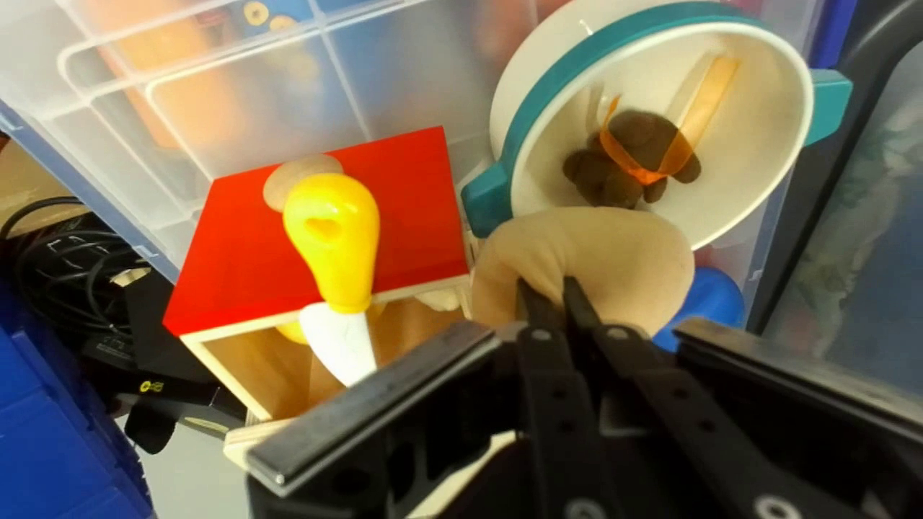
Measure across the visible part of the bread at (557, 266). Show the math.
True size ≈ 7.2 cm
Endpoints: (476, 262), (693, 275)
Size in the image = √((693 - 476)² + (275 - 262)²) = 217 px
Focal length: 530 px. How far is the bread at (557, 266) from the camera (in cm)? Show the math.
Depth = focal length × true size / size in the image = 530 × 7.2 / 217 = 17.6 cm
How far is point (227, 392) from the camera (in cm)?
51.2
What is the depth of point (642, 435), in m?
0.093
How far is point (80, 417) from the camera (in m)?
0.461
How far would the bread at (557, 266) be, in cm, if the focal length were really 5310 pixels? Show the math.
Depth = focal length × true size / size in the image = 5310 × 7.2 / 217 = 176.2 cm
